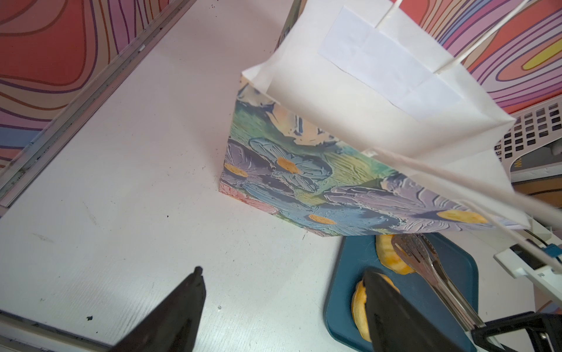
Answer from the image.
**Is the gripper currently to the right of the blue tray near [358, 253], so that it must move left?
(A) Yes (B) No**
(B)

**How far off is the blue tray near [358, 253] from whoever took this picture?
(A) 685 millimetres (B) 383 millimetres (C) 214 millimetres**
(B)

